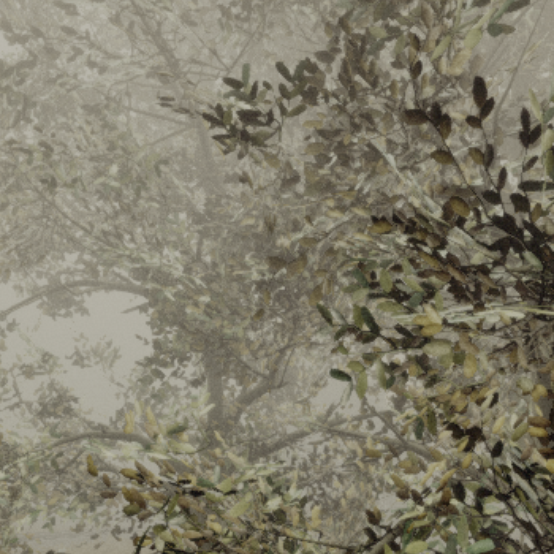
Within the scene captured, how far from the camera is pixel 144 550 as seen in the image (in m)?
27.2

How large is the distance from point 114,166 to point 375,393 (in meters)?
7.20

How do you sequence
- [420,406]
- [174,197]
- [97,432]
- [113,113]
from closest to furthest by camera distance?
[420,406], [113,113], [97,432], [174,197]

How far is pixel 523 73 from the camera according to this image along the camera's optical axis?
8905mm

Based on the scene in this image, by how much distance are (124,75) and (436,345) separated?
6.46m

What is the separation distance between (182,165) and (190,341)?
352cm

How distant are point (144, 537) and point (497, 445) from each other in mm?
2225

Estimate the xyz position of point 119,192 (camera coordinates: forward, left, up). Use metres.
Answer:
(6.25, 2.00, 1.04)

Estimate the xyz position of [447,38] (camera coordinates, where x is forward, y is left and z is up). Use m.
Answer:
(2.96, -0.88, 1.25)

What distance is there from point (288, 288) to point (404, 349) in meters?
4.05

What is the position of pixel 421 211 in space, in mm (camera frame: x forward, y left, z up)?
(3194, -832, 372)

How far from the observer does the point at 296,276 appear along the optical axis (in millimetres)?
6625

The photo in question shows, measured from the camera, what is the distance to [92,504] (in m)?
9.02

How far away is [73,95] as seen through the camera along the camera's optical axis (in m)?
9.62

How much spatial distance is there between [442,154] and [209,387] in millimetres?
8583

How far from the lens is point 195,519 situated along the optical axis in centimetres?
386

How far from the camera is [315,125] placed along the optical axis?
415cm

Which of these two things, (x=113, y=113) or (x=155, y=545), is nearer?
(x=155, y=545)

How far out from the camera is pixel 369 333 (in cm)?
319

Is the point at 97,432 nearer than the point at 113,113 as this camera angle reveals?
No

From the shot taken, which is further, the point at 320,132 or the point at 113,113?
the point at 113,113

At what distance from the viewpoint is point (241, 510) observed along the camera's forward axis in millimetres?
3542

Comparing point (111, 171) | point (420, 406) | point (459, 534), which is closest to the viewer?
point (459, 534)
